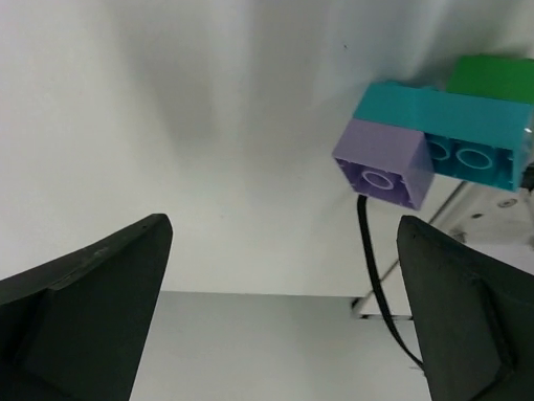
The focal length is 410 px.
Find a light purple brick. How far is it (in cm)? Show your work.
Pixel: (384, 161)
Edge pixels: (335, 146), (432, 175)
Apparent span = √((432 - 335)² + (175 - 146)²) = 101 px
Real span ≈ 4.0 cm
Distance = focal length · real span / apparent span = 410 · 4.0 / 101 = 16.2 cm
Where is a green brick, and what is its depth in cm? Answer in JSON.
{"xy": [508, 79], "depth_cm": 14.5}
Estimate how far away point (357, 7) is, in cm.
14.5
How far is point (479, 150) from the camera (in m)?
0.142
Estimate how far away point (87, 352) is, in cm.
9.2
